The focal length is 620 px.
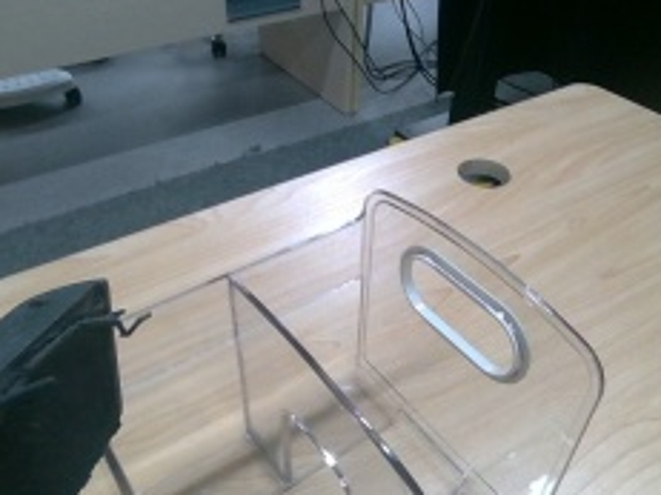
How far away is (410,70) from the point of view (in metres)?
2.068

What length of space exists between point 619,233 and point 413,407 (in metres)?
0.275

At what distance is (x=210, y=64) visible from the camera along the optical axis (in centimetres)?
218.8

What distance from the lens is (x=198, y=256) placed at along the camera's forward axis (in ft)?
1.590

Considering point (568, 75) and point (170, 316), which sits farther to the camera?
point (568, 75)

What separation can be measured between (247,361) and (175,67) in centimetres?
204.5

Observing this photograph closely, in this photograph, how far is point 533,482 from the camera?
0.276 meters

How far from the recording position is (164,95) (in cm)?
198.8

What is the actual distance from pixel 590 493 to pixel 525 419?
10.8 cm

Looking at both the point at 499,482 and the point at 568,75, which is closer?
the point at 499,482

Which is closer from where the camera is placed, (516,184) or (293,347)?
(293,347)

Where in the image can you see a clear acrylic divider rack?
[393, 399]

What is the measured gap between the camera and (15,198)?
1.554 meters

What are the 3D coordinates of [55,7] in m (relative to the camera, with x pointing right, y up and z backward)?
(-0.587, 0.512, -1.334)

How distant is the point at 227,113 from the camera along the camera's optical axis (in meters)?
1.910

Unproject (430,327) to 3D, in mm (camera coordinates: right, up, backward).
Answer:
(49, -40, -306)

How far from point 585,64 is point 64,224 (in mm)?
1381

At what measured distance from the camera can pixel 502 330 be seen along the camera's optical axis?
25.9 centimetres
